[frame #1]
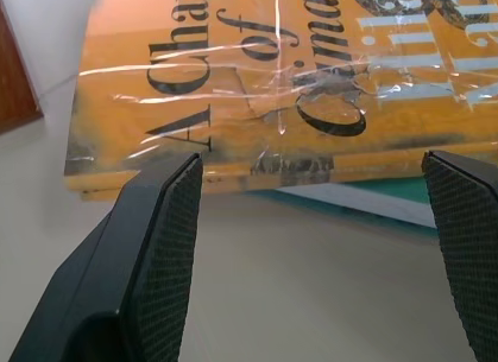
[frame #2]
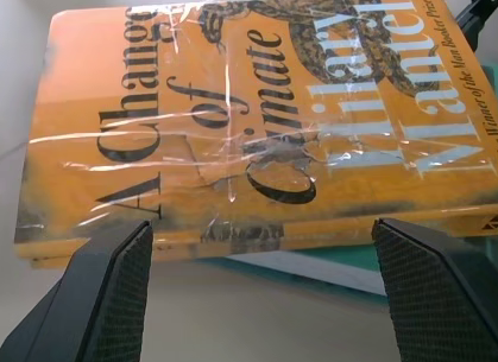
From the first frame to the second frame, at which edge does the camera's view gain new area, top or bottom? top
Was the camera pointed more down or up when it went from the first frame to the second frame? up
